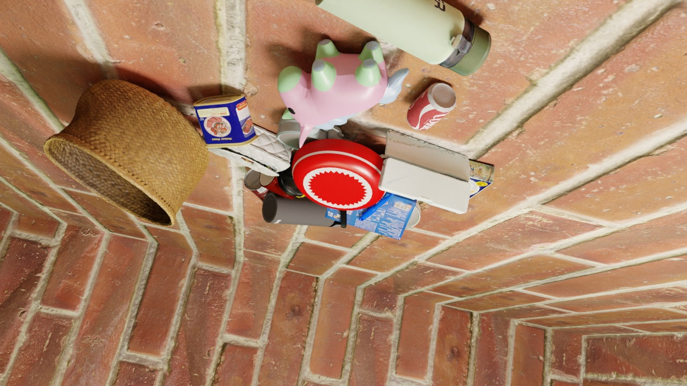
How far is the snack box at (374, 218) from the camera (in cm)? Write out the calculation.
Edges: (326, 208), (404, 231)
True size across the view ≈ 20.1 cm
Size in pixels = √((404 − 326)² + (231 − 208)²) = 81 px
Focal length ≈ 490 px
Distance from the camera = focal length × true size ÷ size in pixels = 490 × 20.1 ÷ 81 = 121.6 cm
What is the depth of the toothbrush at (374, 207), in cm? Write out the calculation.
Edges: (359, 220), (391, 193)
True size across the view ≈ 9.8 cm
Size in pixels = √((391 − 359)² + (220 − 193)²) = 42 px
Distance from the camera = focal length × true size ÷ size in pixels = 490 × 9.8 ÷ 42 = 114.3 cm
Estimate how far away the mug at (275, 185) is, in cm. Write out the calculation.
Edges: (258, 180), (294, 196)
True size across the view ≈ 10.3 cm
Size in pixels = √((294 − 258)² + (196 − 180)²) = 39 px
Distance from the camera = focal length × true size ÷ size in pixels = 490 × 10.3 ÷ 39 = 129.4 cm
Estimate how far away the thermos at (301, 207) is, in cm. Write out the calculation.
Edges: (262, 215), (339, 223)
True size across the view ≈ 22.2 cm
Size in pixels = √((339 − 262)² + (223 − 215)²) = 77 px
Distance from the camera = focal length × true size ÷ size in pixels = 490 × 22.2 ÷ 77 = 141.3 cm
